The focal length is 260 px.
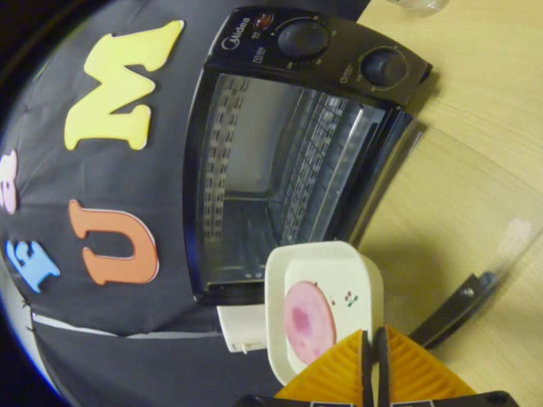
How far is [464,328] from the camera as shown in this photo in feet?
0.44

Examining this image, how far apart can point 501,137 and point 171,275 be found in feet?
2.83

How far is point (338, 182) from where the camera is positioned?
10.62 inches

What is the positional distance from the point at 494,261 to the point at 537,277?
0.04m

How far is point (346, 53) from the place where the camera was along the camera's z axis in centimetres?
15.6

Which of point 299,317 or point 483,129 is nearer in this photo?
point 483,129

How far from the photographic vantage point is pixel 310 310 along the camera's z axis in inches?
7.58

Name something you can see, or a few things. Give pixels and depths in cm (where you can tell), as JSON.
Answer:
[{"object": "clear glass door", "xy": [465, 210]}, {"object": "ham plate", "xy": [318, 302], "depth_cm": 18.2}, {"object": "open toaster oven", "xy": [287, 144]}, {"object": "electric oven", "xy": [302, 96]}]

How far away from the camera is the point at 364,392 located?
0.207 ft

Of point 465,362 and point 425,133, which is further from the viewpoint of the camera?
point 425,133

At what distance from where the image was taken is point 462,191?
155mm

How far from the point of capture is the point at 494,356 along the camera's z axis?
4.01 inches

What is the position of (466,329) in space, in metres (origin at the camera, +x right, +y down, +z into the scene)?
(0.143, 0.113, 0.134)

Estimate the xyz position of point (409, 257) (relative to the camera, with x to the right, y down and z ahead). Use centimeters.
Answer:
(12.3, 5.6, 20.3)

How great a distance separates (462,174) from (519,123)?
0.223ft

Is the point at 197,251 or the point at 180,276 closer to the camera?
the point at 197,251

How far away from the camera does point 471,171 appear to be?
0.485 feet

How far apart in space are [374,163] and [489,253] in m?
0.14
